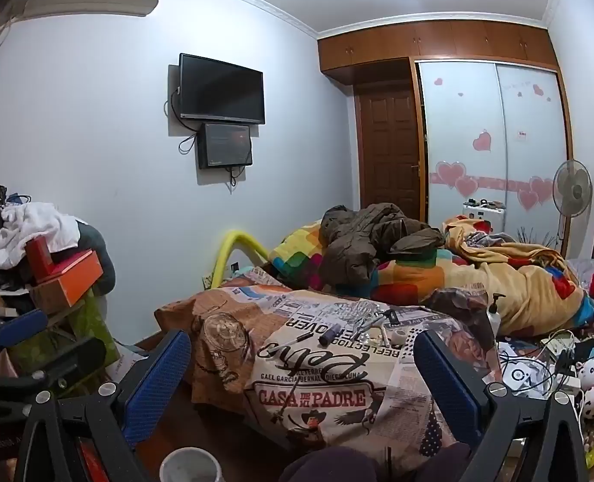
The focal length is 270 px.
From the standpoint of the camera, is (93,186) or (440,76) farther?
(440,76)

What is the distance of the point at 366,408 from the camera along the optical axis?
1.481 feet

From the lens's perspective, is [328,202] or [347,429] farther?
[328,202]

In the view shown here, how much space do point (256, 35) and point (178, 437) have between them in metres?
2.69

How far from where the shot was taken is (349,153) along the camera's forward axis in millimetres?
3258

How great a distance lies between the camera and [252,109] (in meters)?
1.72

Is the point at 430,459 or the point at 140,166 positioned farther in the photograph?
the point at 140,166

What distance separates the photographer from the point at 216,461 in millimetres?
527

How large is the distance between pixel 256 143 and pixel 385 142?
1.82 metres

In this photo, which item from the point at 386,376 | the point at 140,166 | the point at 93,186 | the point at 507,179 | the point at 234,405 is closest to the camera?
the point at 386,376

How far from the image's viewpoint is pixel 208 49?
1419 millimetres

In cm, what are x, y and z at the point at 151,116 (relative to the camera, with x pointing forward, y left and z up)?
(122.0, 81.6, 71.7)

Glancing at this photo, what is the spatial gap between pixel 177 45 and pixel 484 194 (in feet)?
8.78

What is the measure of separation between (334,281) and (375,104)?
9.486ft

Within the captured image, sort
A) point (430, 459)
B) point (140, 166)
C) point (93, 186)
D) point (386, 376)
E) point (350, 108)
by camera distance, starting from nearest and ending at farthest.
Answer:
1. point (430, 459)
2. point (386, 376)
3. point (93, 186)
4. point (140, 166)
5. point (350, 108)

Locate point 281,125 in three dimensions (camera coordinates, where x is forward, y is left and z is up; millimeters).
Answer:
(2141, 132, 994)

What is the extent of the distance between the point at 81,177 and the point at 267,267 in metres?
1.06

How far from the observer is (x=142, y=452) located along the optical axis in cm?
63.9

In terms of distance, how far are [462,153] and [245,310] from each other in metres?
2.30

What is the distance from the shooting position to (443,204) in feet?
7.23

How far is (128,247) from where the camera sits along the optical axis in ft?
4.00

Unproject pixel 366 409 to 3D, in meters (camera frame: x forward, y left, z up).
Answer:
(0.450, -0.142, -0.342)

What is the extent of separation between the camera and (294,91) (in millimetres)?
2225
